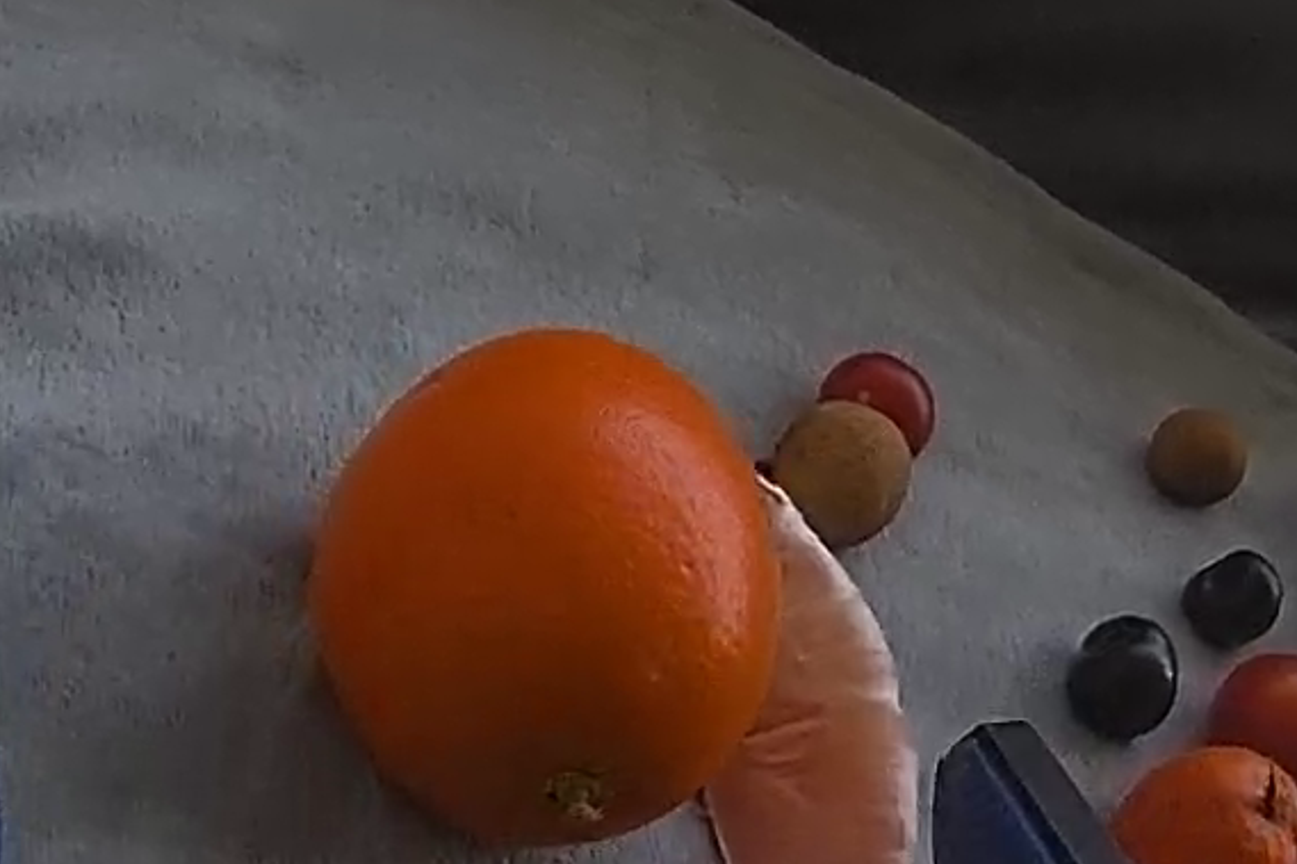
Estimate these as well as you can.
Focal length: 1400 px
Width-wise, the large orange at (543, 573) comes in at 6.2 cm.
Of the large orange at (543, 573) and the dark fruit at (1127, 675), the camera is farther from the dark fruit.
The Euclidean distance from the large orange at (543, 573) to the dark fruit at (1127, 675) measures 15.7 cm.
